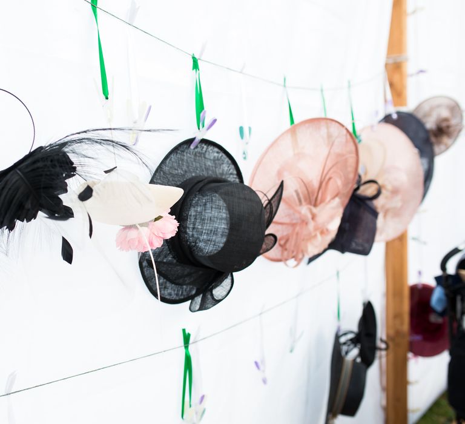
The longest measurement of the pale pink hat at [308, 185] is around 0.42 m.
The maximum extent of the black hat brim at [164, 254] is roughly 0.39 m.
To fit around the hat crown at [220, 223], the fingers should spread 0.21 m.
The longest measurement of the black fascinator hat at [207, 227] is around 0.38 m.
